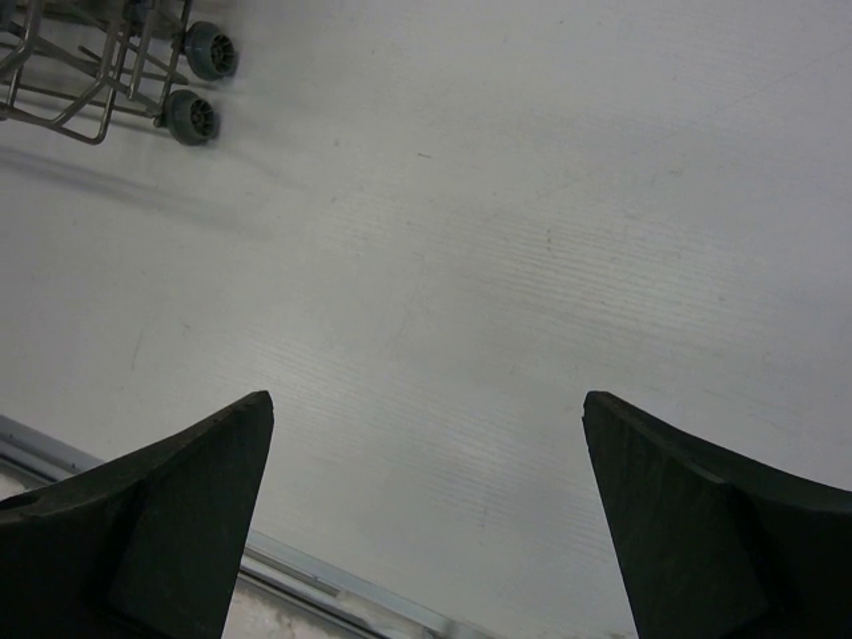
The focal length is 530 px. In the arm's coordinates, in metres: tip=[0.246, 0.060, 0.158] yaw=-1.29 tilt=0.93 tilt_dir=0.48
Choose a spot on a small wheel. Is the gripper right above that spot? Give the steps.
Small wheel: at (208, 49)
Spot straight below the gripper: (498, 378)
Error right in the image ≈ -0.182 m
Error up in the image ≈ 0.214 m
Image right, in the arm's axes = (cos(yaw), sin(yaw)) = (cos(-1.29), sin(-1.29)) = (0.277, -0.961)
Image up, in the arm's axes = (-sin(yaw), cos(yaw)) = (0.961, 0.277)
Move = error right · image right + error up · image up = -0.182 · (0.277, -0.961) + 0.214 · (0.961, 0.277) = (0.155, 0.234) m
Target = tip + move = (0.246, 0.060) + (0.155, 0.234) = (0.401, 0.294) m
Length of the move = √(0.155² + 0.234²) = 0.281 m
Lined up (within 0.02 m)? 0.281 ≥ 0.02, so no
